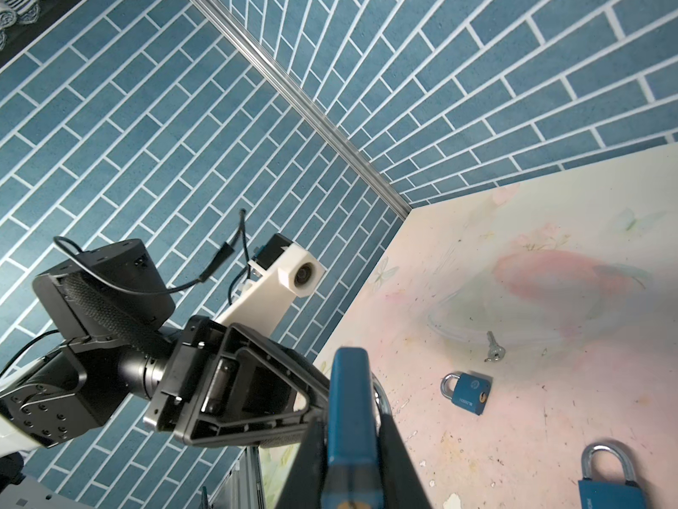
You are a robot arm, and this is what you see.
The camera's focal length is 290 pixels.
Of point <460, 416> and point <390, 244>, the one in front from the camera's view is point <460, 416>.
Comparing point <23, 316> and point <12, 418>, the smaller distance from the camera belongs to point <12, 418>.
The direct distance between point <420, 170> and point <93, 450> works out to ninety-three centimetres.
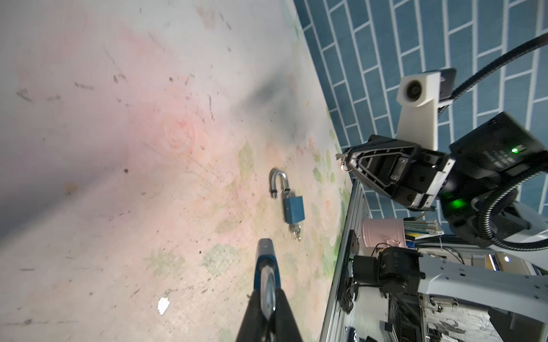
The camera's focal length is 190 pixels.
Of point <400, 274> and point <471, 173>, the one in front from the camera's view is point <471, 173>.
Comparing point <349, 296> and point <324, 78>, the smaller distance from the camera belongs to point <349, 296>.
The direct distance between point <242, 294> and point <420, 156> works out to twenty-five centimetres.
